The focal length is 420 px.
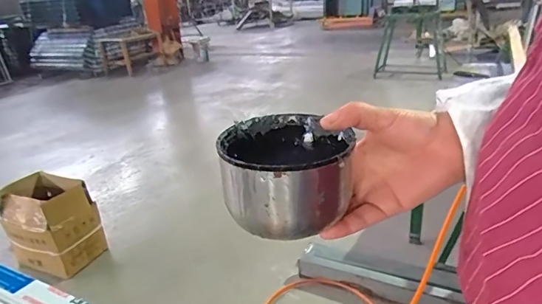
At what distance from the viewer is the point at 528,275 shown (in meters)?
0.18

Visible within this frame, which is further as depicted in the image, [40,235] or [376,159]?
[40,235]

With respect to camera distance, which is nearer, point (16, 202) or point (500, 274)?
point (500, 274)

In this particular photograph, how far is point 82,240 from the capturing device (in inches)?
85.69

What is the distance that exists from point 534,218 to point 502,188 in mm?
27

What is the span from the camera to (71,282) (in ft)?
6.94

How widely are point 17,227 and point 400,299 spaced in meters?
1.84

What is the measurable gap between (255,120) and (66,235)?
6.786 feet

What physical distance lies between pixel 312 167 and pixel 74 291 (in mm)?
2155

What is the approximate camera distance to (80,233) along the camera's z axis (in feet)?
7.16

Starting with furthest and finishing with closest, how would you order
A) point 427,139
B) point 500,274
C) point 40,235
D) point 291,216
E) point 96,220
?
point 96,220
point 40,235
point 427,139
point 291,216
point 500,274

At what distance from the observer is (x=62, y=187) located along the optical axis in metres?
2.27

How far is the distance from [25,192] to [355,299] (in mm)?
1821

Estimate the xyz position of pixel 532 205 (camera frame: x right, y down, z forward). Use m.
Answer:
(0.120, 0.025, 0.192)

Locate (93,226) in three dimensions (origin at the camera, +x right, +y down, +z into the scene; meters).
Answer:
(-0.955, 0.403, 2.248)

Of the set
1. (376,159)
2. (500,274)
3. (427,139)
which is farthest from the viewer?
(376,159)

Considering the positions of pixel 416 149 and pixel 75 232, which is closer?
pixel 416 149

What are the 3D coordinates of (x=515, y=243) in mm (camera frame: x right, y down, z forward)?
(115, 43, 197)

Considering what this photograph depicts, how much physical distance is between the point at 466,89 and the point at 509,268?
0.18 metres

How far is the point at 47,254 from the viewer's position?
2.08 metres

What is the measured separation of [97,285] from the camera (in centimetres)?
206.3

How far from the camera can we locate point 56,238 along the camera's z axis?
6.774 ft

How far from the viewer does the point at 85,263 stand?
7.218ft
